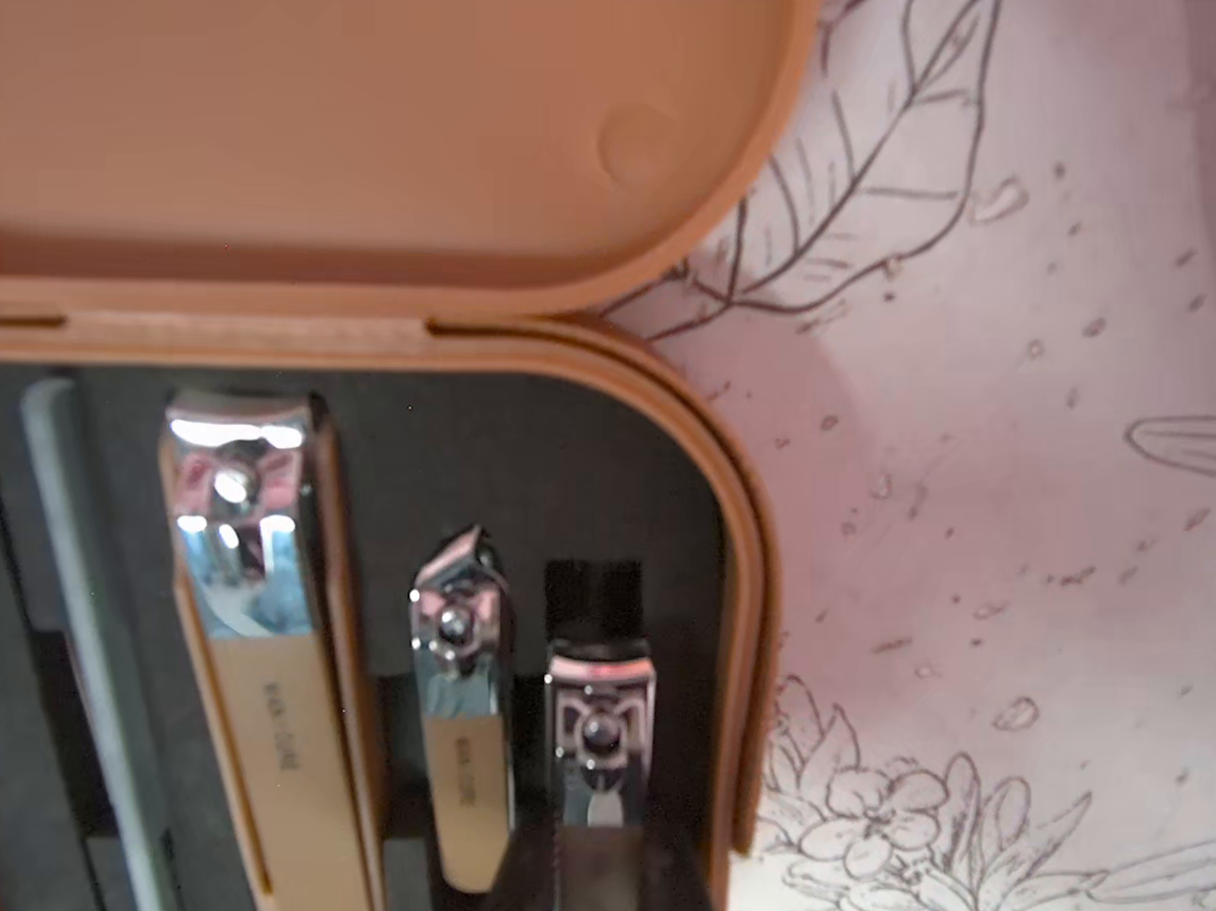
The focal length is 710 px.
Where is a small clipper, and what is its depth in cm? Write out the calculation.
Position in the image: (459, 623)
Edge pixels: (421, 713), (506, 708)
Size in the image = √((506 - 421)² + (713 - 708)²) = 85 px
Physical size ≈ 1.1 cm
Depth = focal length × physical size / size in the image = 710 × 1.1 / 85 = 9.2 cm
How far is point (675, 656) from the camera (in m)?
0.09
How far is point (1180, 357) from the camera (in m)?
0.09
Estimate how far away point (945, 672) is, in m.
0.10
